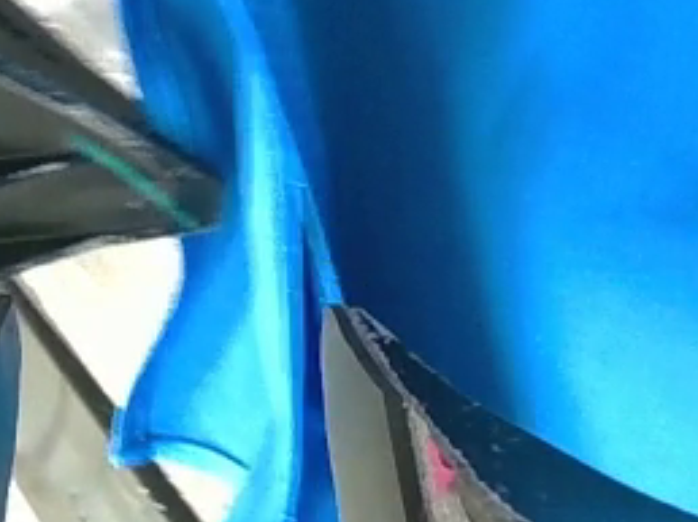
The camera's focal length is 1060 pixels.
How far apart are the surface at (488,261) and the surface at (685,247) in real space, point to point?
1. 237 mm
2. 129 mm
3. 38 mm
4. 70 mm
3.
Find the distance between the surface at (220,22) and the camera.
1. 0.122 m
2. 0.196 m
2.
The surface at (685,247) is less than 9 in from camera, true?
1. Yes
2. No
1.
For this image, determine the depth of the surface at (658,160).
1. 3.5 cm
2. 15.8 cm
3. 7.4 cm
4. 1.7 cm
2.
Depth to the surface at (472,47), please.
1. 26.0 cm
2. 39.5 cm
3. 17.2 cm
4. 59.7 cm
3.
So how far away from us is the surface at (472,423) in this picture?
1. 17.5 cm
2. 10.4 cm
2.
